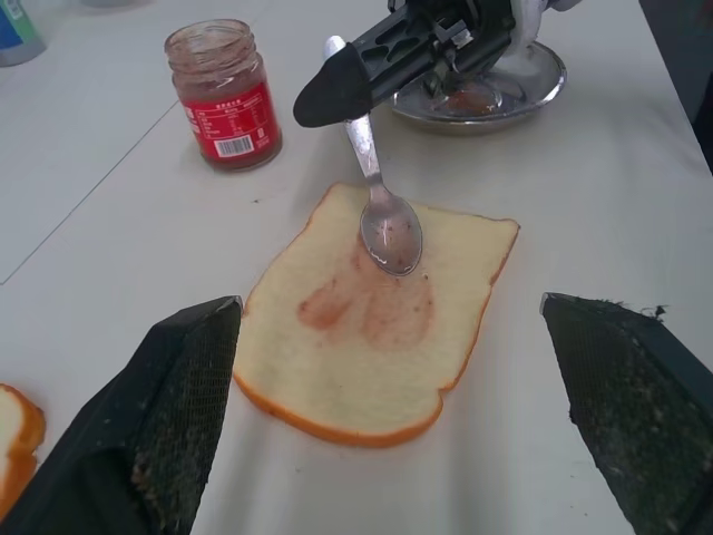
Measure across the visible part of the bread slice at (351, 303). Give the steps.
Real size ≈ 10.6 cm
Edges: (266, 270), (471, 350)
Size in pixels = √((471 − 266)² + (350 − 270)²) = 220 px
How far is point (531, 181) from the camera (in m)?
0.265
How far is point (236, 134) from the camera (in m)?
0.278
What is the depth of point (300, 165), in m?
0.299
